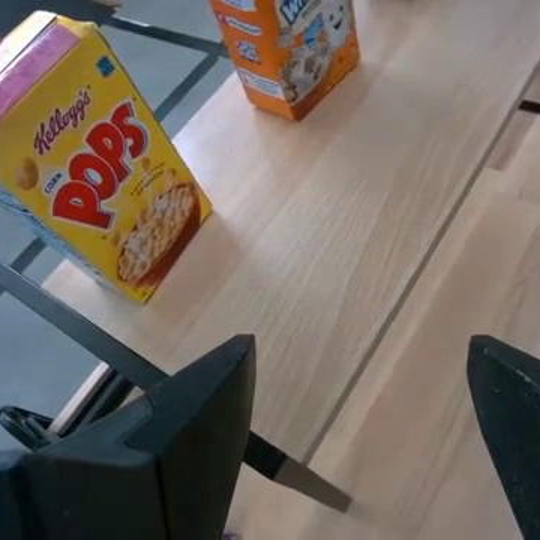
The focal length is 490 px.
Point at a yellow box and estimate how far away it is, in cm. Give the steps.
Location: (66, 150)
Opposite edges: (23, 215), (129, 78)
Apparent size = sqrt((129 - 23)^2 + (215 - 78)^2) = 173 px
Physical size: about 7.5 cm
Distance = focal length * physical size / apparent size = 490 * 7.5 / 173 = 21.2 cm
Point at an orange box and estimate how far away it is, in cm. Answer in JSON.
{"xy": [288, 54], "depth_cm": 27.9}
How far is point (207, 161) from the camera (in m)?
0.314
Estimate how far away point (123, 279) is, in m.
0.249
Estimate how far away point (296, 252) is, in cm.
26.7
